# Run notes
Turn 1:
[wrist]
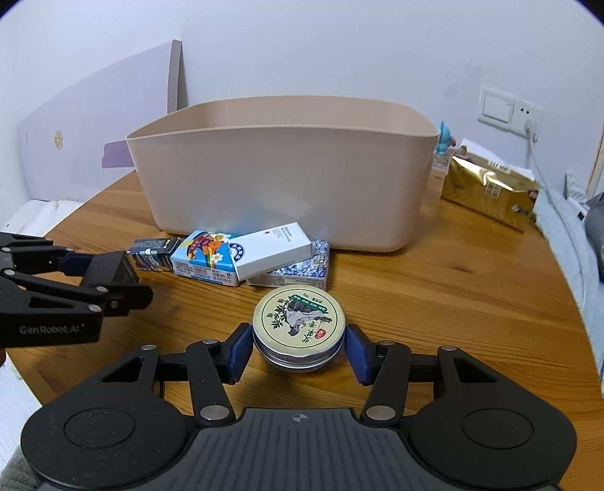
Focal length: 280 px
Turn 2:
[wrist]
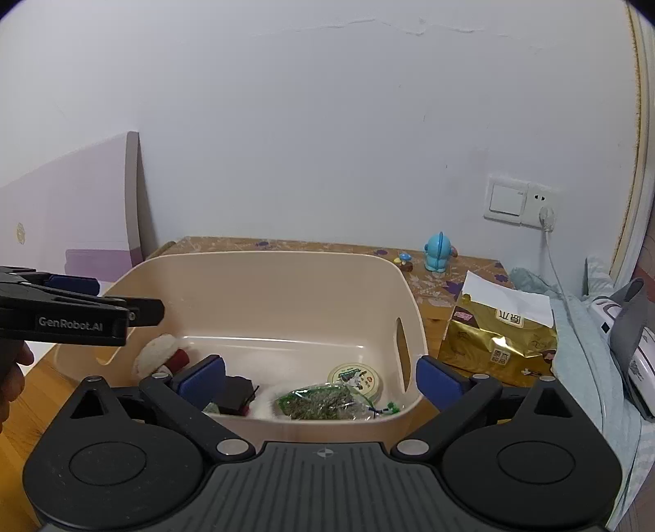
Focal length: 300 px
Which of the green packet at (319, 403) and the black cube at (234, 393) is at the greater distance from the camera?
black cube
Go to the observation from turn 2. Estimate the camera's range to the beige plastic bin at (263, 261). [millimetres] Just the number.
324
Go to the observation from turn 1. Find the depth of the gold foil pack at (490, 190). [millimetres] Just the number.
290
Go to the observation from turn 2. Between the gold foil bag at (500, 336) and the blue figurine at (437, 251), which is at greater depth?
blue figurine
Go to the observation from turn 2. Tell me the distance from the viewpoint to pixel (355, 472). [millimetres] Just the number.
50
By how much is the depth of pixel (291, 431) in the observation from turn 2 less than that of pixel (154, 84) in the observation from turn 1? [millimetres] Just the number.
449
